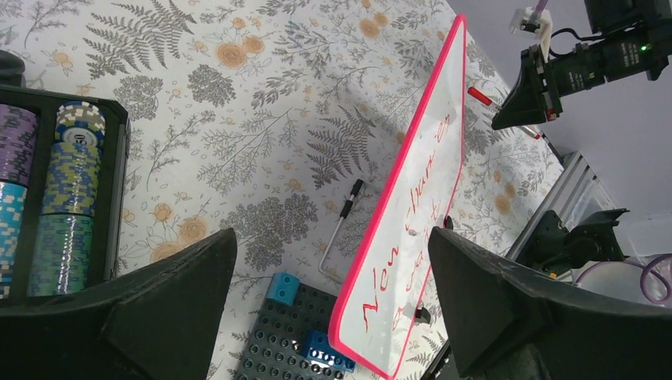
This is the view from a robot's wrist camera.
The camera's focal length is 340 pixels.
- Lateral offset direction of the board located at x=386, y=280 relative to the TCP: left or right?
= right
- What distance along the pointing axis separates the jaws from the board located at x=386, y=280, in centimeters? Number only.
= 5.4
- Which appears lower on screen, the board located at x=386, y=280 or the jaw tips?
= the board located at x=386, y=280
